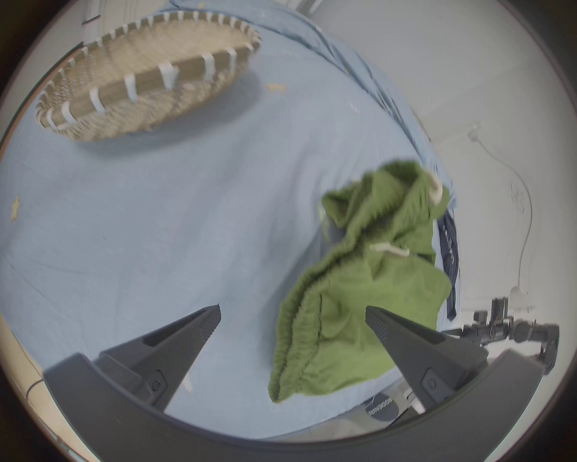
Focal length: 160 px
Q: Please compare the point at 232,209 and the point at 315,174 and say which is nearer to the camera. Return JSON.
A: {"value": "point at 232,209"}
Q: Please compare the point at 181,150 and the point at 275,105 and say which is nearer to the camera. Return JSON.
A: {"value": "point at 181,150"}
Q: Please compare the point at 270,170 and the point at 239,295 and say which is nearer to the camera. Return JSON.
A: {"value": "point at 239,295"}
